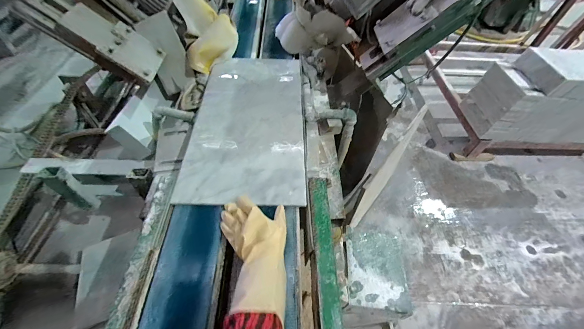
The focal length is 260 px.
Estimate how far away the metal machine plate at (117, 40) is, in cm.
76.6
